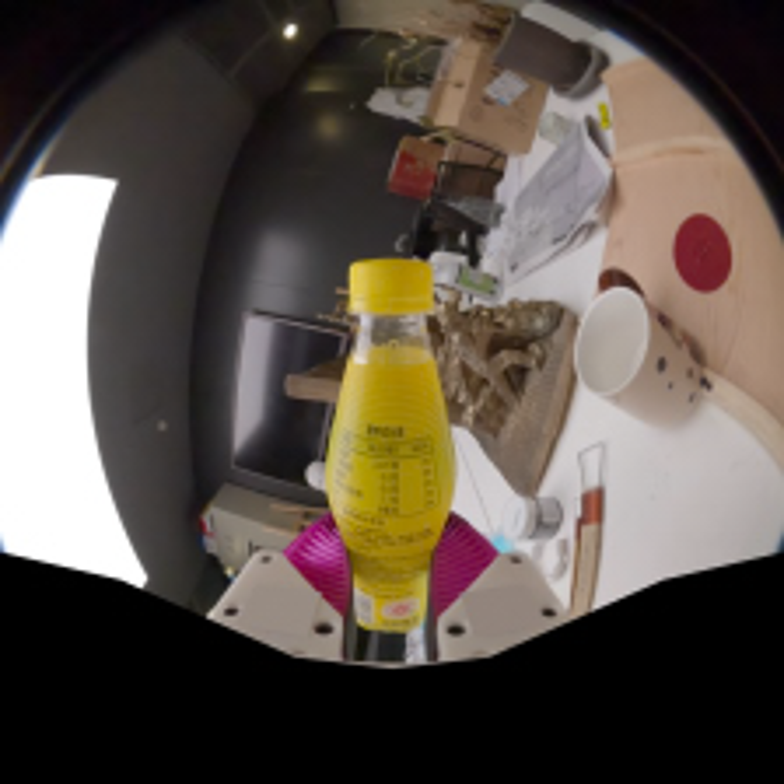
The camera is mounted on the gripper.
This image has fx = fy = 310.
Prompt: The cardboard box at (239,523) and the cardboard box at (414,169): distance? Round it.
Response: approx. 3.32 m

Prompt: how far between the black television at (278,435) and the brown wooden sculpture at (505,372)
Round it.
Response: approx. 2.51 m

